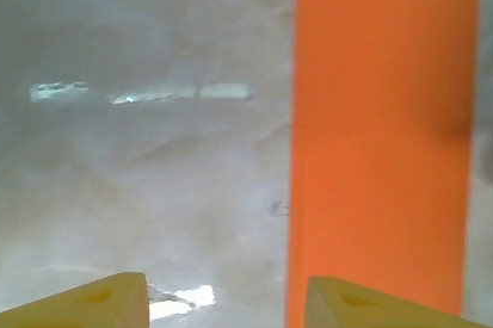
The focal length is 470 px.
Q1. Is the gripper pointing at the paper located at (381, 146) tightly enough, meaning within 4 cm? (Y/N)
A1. N

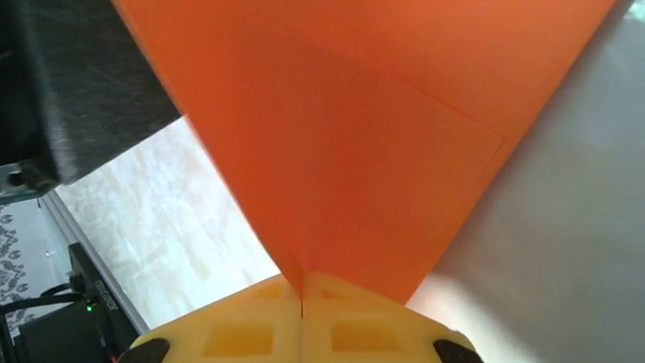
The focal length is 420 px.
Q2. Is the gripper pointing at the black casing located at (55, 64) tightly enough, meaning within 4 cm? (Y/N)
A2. N

